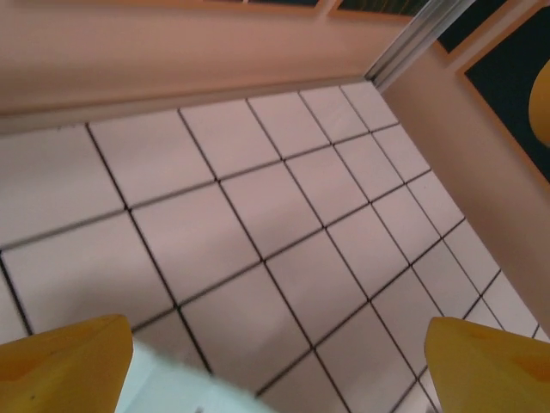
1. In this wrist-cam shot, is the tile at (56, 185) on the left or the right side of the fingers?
From what I can see, left.
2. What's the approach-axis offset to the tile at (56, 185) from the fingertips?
I'd say 200 millimetres.
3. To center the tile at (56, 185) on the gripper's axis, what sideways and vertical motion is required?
Shift 190 millimetres to the left and 39 millimetres down.
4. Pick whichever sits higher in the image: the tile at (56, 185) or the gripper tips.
In the image, the tile at (56, 185) appears higher than the gripper tips.
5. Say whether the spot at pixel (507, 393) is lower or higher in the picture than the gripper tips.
The spot at pixel (507, 393) is lower in the picture.
